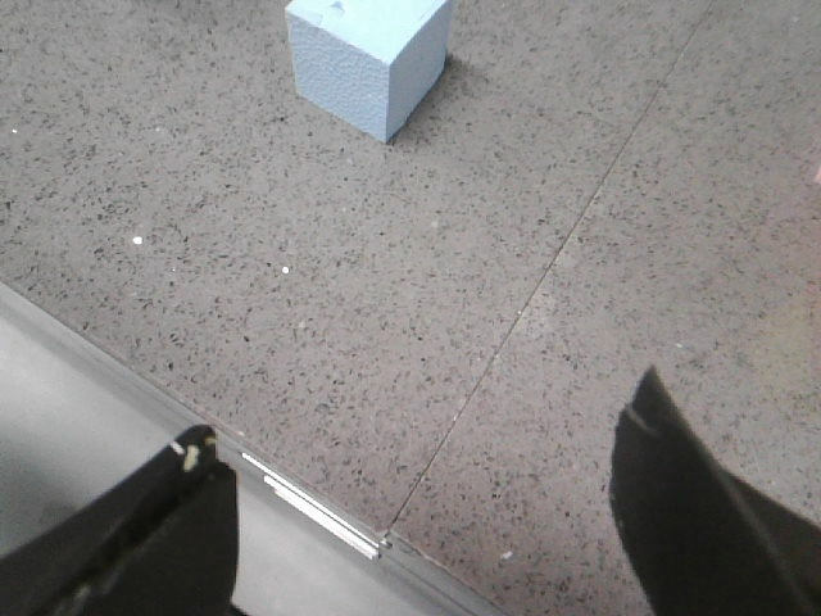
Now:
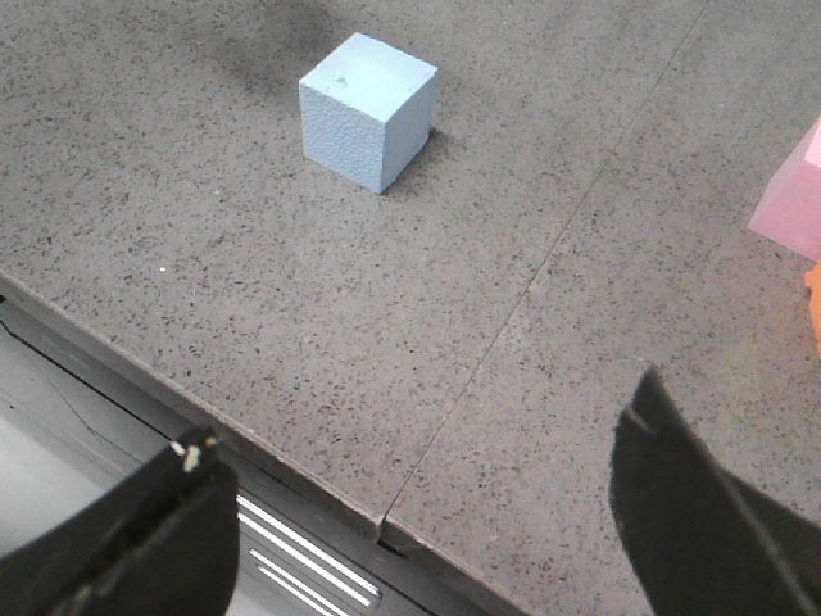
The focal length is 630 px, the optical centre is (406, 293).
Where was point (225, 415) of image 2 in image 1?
[212, 415]
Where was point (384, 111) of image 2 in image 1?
[387, 49]
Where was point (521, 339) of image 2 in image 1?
[544, 323]
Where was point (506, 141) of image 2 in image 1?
[535, 71]
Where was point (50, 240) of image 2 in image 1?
[9, 206]
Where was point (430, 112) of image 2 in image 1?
[446, 35]
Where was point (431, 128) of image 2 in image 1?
[447, 55]
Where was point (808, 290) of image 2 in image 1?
out of view
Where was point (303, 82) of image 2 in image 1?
[290, 10]
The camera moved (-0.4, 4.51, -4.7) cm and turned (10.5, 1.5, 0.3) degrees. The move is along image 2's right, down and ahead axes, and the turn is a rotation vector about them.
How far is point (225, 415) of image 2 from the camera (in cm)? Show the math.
Same point in image 1: (212, 415)
Lens distortion: small
Corrected for the turn = (212, 415) rotated by (-10.5, -1.5, -0.3) degrees = (183, 543)
Disparity in y = 543 - 415 = 128 px
Pixels from centre = 543 - 293 = 250 px
Depth = (focal length * move down - pixels from centre * move ahead) / disparity = (630 * 4.51 - 250 * (-4.7)) / 128 = (2841.3 - (-1175)) / 128 = 4016.3 / 128 = 31.4 cm
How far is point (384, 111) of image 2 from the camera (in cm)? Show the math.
Same point in image 1: (387, 49)
Lens distortion: small
Corrected for the turn = (387, 49) rotated by (-10.5, -1.5, -0.3) degrees = (371, 174)
Disparity in y = 174 - 111 = 63 px
Pixels from centre = 174 - 293 = -119 px
Depth = (focal length * move down - pixels from centre * move ahead) / disparity = (630 * 4.51 - (-119) * (-4.7)) / 63 = (2841.3 - 559.3) / 63 = 2282 / 63 = 36.2 cm
